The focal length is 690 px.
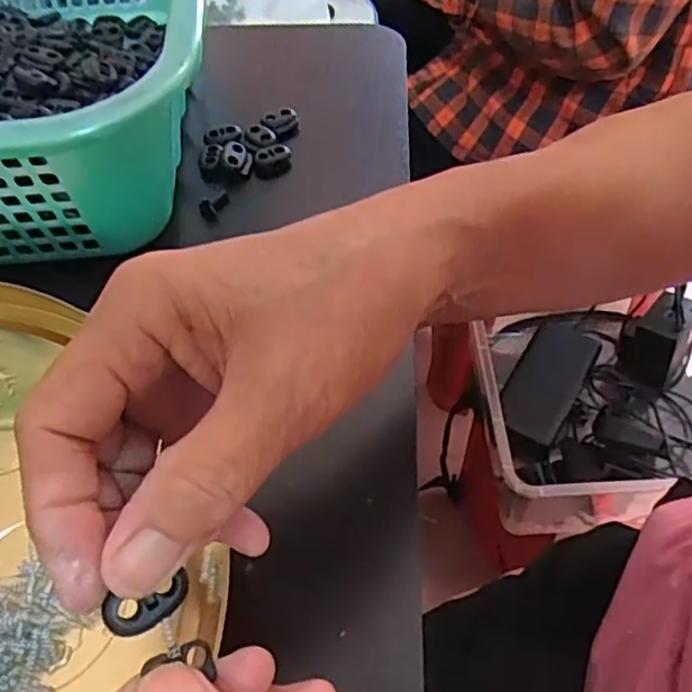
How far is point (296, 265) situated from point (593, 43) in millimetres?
559

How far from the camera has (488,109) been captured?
75.6 cm

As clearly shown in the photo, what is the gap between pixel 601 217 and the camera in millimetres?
265

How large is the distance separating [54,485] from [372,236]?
10.3 centimetres

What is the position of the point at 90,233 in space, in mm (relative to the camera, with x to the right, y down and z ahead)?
(-121, -53, 326)

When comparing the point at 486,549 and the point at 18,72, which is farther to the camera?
the point at 486,549

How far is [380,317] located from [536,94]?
0.638 metres

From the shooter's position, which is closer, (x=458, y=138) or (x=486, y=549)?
(x=458, y=138)

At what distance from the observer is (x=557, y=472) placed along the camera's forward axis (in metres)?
0.720

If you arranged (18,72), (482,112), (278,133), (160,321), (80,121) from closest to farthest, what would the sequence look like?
(160,321), (80,121), (18,72), (278,133), (482,112)

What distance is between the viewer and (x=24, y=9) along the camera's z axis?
48.2 centimetres

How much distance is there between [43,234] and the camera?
1.068 ft

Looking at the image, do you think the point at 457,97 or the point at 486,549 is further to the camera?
the point at 486,549

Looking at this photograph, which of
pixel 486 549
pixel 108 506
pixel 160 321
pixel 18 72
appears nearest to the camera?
pixel 160 321

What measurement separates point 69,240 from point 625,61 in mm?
541

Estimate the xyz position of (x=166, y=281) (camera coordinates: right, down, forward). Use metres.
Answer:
(-0.044, -0.016, 0.171)

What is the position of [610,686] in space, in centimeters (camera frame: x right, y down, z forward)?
(12.6, 16.3, 32.9)

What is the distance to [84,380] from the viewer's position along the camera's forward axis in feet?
0.547

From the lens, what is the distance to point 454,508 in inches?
40.69

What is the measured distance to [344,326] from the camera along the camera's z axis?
17.9 cm

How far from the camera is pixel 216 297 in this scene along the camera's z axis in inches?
6.76

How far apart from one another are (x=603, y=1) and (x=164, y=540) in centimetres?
60.1

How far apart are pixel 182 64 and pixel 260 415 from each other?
17.5cm
